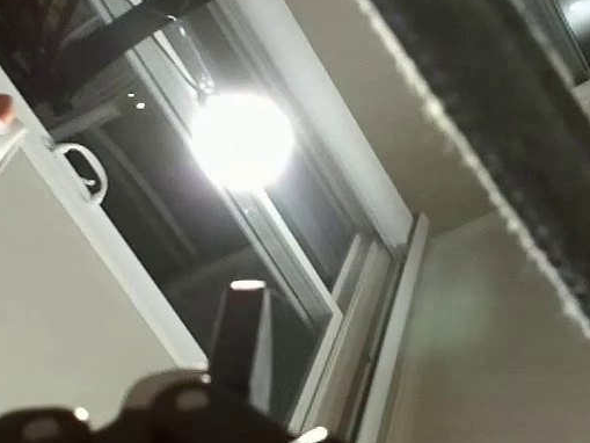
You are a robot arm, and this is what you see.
1. Would you say point column 210, row 158 lies more than 8 ft from where the camera is? (Y/N)
N
2. Along the viewing direction, how far away is point column 62, row 318?
5.9 ft
3. What's the front-to-back distance from point column 328, row 364 to point column 379, row 132, relative to the camera?
3.6 ft
